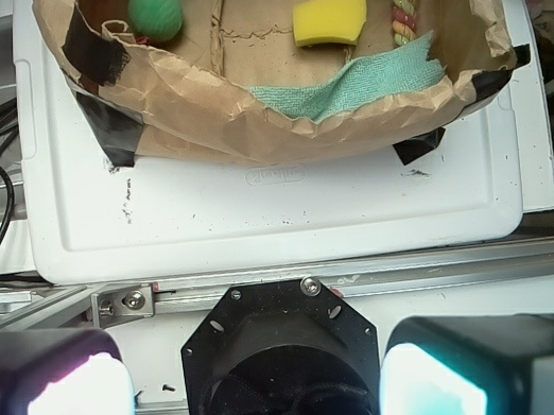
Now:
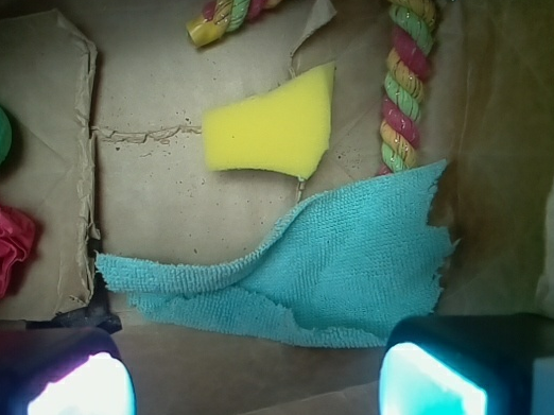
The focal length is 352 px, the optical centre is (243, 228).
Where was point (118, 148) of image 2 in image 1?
[234, 41]
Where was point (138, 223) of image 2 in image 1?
[247, 85]
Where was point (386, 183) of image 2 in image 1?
[399, 51]
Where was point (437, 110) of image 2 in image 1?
[425, 10]
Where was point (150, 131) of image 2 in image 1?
[254, 31]
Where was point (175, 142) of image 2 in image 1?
[268, 38]
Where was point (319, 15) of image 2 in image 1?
out of view
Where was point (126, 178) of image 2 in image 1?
[239, 58]
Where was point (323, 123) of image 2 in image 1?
[361, 8]
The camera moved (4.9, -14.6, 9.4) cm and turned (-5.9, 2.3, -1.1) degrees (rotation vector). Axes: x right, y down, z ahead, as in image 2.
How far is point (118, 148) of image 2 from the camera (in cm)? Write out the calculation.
Match in image 1: (234, 41)
Lens distortion: small
With the camera's turn undone = (234, 41) rotated by (5.9, -2.3, 1.1) degrees = (223, -9)
Disparity in y = -9 - 148 = -157 px
Pixels from centre = -9 - 228 = -237 px
Depth = (focal length * move down - pixels from centre * move ahead) / disparity = (352 * (-14.6) - (-237) * 9.4) / (-157) = (-5139.2 - (-2227.8)) / (-157) = -2911.4 / (-157) = 18.5 cm
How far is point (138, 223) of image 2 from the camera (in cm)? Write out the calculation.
Match in image 1: (247, 85)
Lens distortion: small
With the camera's turn undone = (247, 85) rotated by (5.9, -2.3, 1.1) degrees = (236, 41)
Disparity in y = 41 - 223 = -182 px
Pixels from centre = 41 - 228 = -187 px
Depth = (focal length * move down - pixels from centre * move ahead) / disparity = (352 * (-14.6) - (-187) * 9.4) / (-182) = (-5139.2 - (-1757.8)) / (-182) = -3381.4 / (-182) = 18.6 cm
